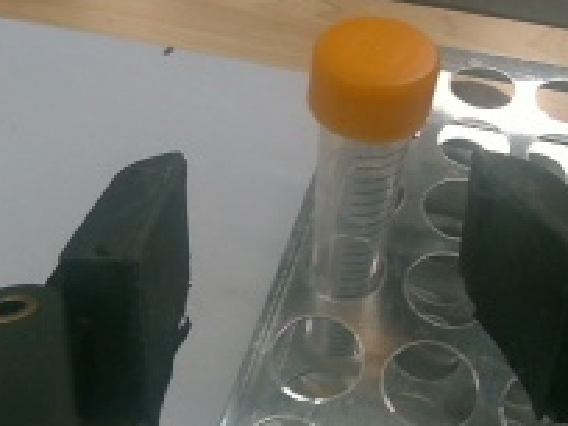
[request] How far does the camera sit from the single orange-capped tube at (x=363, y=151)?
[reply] 103 millimeters.
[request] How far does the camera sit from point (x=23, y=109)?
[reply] 283 millimeters.
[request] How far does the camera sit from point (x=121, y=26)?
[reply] 353 millimeters.
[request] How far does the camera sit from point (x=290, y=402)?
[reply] 122 millimeters.
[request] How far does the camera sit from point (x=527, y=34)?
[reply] 339 millimeters.
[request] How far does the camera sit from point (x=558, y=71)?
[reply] 180 millimeters.
